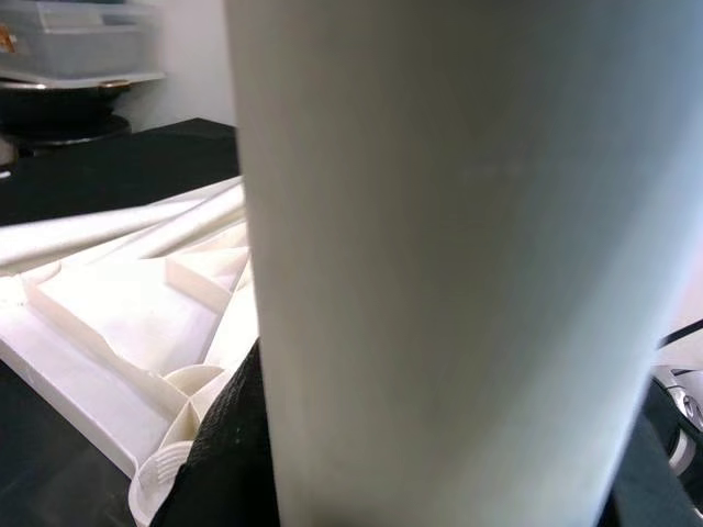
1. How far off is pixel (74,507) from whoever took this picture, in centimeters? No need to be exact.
27
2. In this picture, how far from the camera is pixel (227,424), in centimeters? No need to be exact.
7
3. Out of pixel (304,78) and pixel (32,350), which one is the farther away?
pixel (32,350)
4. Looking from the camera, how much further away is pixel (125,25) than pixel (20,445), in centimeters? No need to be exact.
62
